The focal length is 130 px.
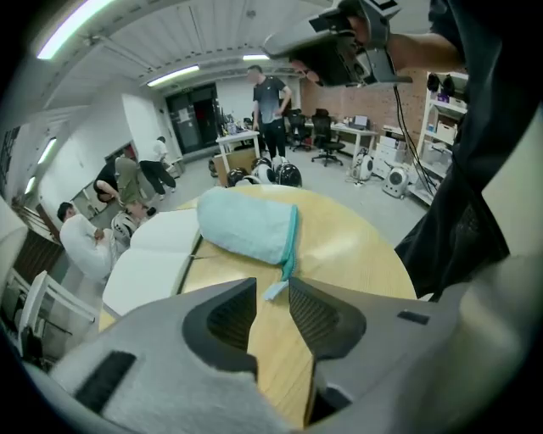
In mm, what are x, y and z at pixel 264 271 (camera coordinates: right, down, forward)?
(-11, 96, 208)

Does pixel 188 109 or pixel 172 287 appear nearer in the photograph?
pixel 172 287

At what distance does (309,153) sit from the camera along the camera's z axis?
10.895 feet

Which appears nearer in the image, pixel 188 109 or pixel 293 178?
pixel 293 178

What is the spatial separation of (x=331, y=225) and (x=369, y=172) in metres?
2.341

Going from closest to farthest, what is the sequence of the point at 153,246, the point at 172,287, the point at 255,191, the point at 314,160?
the point at 172,287, the point at 153,246, the point at 255,191, the point at 314,160

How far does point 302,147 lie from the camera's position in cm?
380.6

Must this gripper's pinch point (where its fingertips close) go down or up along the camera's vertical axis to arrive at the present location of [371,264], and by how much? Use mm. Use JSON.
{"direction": "down", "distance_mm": 33}

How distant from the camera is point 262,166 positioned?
1605 millimetres

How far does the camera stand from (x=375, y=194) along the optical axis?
1610 millimetres

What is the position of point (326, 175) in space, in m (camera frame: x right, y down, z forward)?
(1.016, -0.752, 2.191)

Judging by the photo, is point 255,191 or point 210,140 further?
point 210,140

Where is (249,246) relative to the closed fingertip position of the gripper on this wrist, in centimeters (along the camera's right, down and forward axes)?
(-4.4, -0.1, 10.4)

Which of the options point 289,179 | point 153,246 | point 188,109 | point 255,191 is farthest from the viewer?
point 188,109

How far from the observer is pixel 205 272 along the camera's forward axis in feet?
0.679

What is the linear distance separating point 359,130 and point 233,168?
266.6 cm

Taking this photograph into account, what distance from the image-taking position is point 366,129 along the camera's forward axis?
6.805 feet

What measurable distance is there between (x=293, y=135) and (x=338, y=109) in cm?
153.5

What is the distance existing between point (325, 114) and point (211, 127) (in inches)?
158.04

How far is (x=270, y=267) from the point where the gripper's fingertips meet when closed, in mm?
110

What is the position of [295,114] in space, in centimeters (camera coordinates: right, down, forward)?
(65.2, -269.8, 283.0)

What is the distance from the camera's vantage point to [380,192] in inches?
64.11

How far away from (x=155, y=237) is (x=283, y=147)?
2179 mm

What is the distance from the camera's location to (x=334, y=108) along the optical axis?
2.833 m

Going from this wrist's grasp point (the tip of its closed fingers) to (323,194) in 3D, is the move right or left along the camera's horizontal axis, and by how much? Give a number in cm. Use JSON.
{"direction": "right", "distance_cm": 74.5}

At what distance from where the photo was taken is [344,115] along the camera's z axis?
2668 mm

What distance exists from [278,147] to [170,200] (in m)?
2.198
